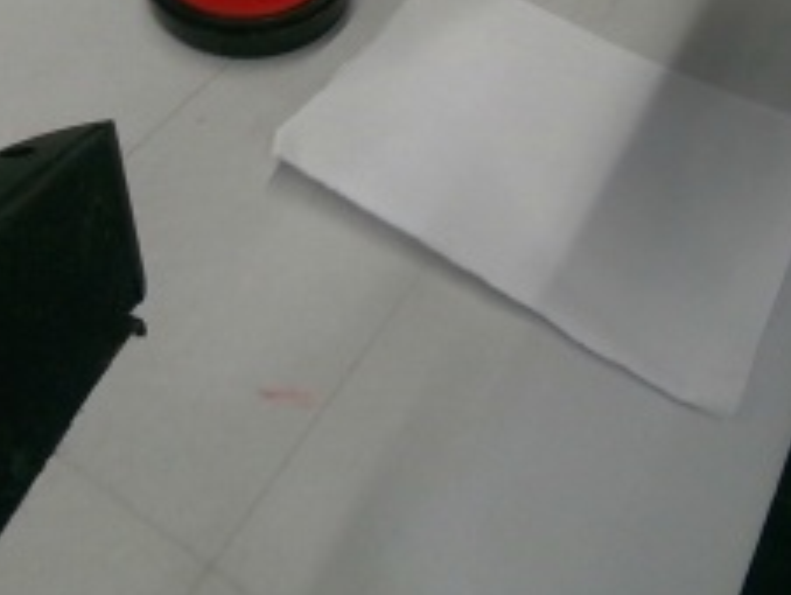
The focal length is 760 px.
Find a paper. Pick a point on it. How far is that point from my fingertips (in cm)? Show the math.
Where the fingertips would meet: pixel (495, 187), depth ≈ 10.8 cm
Paper: pixel (603, 183), depth ≈ 23.5 cm
Forward = object depth − fingertip depth = 23.5 − 10.8 = 12.7 cm
Right of the fingertips ≈ 3.9 cm
Down from the fingertips ≈ -0.7 cm
Straight-line distance = √(forward² + right² + down²) = √(12.7² + 3.9² + (-0.7)²) = 13.3 cm
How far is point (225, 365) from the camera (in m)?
0.19
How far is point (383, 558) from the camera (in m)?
0.17
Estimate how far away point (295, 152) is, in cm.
22.0
